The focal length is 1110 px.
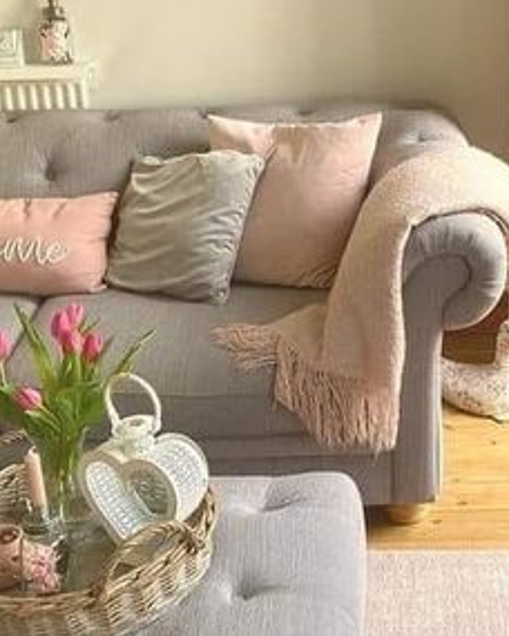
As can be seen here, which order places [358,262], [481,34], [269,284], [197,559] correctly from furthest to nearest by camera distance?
[481,34] > [269,284] > [358,262] > [197,559]

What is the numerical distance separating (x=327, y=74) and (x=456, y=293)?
124cm

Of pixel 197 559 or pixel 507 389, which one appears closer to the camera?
pixel 197 559

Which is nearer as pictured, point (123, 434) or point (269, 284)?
point (123, 434)

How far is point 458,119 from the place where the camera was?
3.23 meters

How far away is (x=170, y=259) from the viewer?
2.60m

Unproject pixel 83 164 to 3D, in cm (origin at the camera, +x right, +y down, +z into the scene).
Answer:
(-43, -39, 284)

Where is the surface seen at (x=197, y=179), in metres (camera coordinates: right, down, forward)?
(-0.13, -0.33, 2.65)

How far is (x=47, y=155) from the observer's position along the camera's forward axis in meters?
2.88

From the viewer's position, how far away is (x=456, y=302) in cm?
221

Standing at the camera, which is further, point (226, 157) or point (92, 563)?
point (226, 157)

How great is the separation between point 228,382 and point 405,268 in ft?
1.41

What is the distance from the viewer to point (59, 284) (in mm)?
2673

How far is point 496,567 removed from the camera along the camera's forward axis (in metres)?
2.28

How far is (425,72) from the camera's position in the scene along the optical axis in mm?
3196

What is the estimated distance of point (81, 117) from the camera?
9.68ft

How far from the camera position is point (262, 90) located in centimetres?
327

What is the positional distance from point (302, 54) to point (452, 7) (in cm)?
45

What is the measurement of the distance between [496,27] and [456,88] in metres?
0.21

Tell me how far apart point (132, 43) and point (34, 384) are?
1.34m

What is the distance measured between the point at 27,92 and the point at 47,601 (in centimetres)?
196

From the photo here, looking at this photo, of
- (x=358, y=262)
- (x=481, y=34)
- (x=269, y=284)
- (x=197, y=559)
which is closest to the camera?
(x=197, y=559)

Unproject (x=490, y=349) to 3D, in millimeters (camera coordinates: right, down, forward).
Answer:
(692, 92, 3234)
